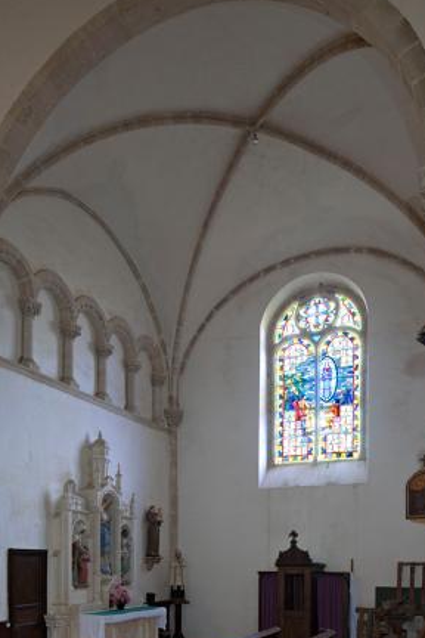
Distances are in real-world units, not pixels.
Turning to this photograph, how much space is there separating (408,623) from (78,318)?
791cm

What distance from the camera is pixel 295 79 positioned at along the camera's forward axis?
42.8 feet

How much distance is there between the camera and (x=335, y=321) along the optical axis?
17858 mm

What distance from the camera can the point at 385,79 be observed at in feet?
40.8

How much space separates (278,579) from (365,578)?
64.9 inches

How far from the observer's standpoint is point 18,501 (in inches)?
514

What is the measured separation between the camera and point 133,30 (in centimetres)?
1046

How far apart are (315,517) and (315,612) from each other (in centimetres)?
181

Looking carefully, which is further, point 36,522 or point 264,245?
point 264,245

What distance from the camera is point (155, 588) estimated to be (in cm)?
1713

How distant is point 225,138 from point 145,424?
20.0 ft

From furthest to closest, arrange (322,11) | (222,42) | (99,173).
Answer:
(99,173) > (222,42) > (322,11)

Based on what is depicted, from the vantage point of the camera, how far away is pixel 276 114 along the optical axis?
46.5 feet

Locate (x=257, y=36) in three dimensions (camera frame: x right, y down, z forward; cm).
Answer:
(62, -389, 1208)

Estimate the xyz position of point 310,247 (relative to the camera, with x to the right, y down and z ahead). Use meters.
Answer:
(2.01, -1.46, 17.78)

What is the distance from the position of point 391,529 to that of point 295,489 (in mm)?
2097

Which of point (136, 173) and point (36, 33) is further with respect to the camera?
point (136, 173)

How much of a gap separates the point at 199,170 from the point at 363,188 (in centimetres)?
295

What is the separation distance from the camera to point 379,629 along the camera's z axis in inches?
519

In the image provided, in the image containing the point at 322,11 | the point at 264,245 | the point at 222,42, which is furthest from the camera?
the point at 264,245

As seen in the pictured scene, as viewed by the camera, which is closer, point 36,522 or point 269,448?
point 36,522

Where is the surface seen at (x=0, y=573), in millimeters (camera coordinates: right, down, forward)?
(-3102, 3727, 12401)

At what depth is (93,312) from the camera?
16009 mm
